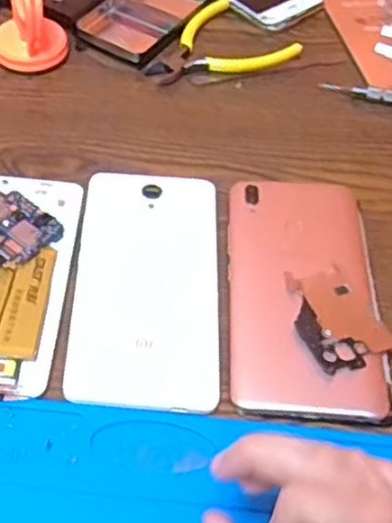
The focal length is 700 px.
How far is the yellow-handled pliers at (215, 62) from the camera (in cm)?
52.2
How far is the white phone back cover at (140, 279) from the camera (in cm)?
38.0
